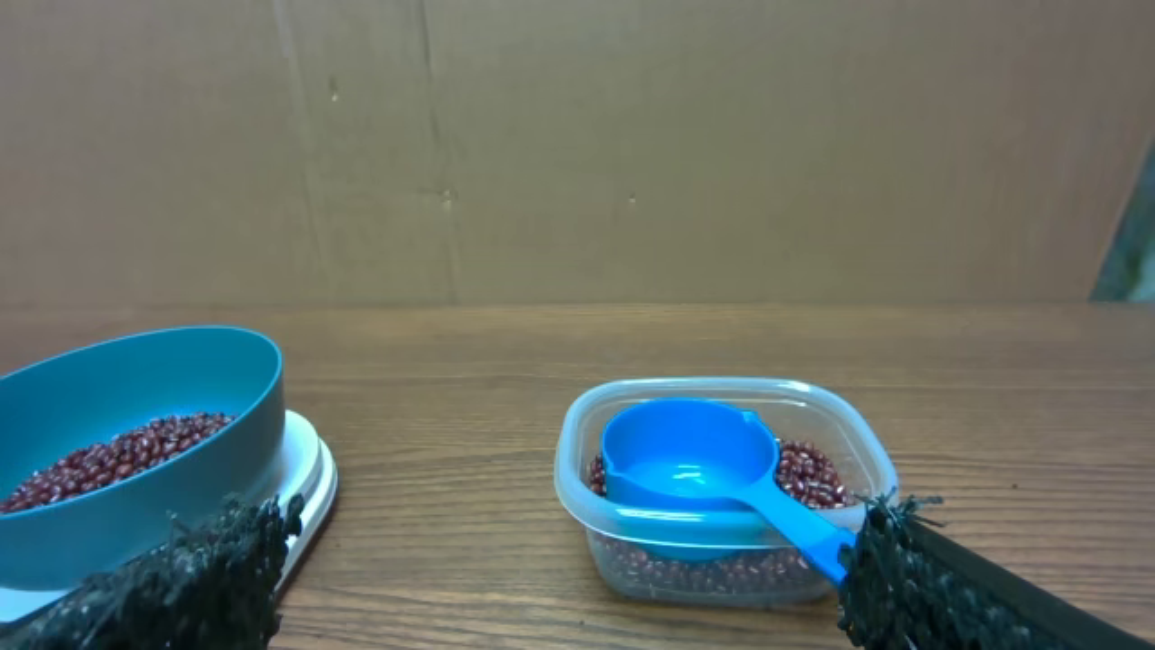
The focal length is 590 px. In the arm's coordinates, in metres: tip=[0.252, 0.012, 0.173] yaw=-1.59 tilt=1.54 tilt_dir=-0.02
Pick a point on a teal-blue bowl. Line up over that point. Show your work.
Teal-blue bowl: at (183, 371)
Spot straight below the gripper: below the image
Offset right in the image ≈ -0.255 m
Offset up in the image ≈ 0.248 m
Image right, in the arm's axes = (cos(yaw), sin(yaw)) = (cos(-1.59), sin(-1.59)) = (-0.019, -1.000)
Image up, in the arm's axes = (-sin(yaw), cos(yaw)) = (1.000, -0.019)
Move = offset right · image right + offset up · image up = -0.255 · (-0.019, -1.000) + 0.248 · (1.000, -0.019) = (0.253, 0.250) m
Target = tip + move = (0.252, 0.012) + (0.253, 0.250) = (0.505, 0.262) m
Distance to move = √(0.253² + 0.250²) = 0.356 m
Lined up before the move (within 0.02 m)? 0.356 ≥ 0.02, so no
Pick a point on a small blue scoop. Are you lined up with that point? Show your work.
Small blue scoop: at (688, 448)
Spot straight below the gripper: below the image
Offset right in the image ≈ 0.060 m
Offset up in the image ≈ 0.198 m
Image right, in the arm's axes = (cos(yaw), sin(yaw)) = (cos(-1.59), sin(-1.59)) = (-0.019, -1.000)
Image up, in the arm's axes = (-sin(yaw), cos(yaw)) = (1.000, -0.019)
Move = offset right · image right + offset up · image up = 0.060 · (-0.019, -1.000) + 0.198 · (1.000, -0.019) = (0.197, -0.064) m
Target = tip + move = (0.252, 0.012) + (0.197, -0.064) = (0.449, -0.052) m
Distance to move = √(0.197² + (-0.064)²) = 0.207 m
Lined up (within 0.02 m)? 0.207 ≥ 0.02, so no
